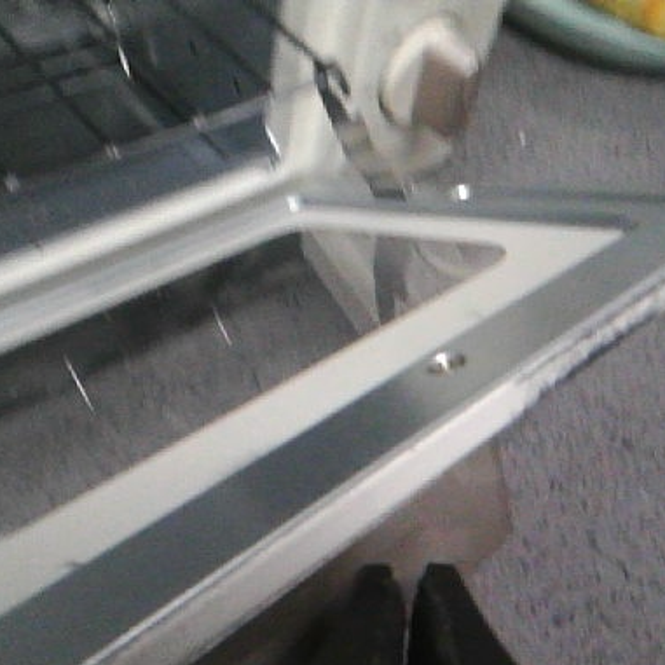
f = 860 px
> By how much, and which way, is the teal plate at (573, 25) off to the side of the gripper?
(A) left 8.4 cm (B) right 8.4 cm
B
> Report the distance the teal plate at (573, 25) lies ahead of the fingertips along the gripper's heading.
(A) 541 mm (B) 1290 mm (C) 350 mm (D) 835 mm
C
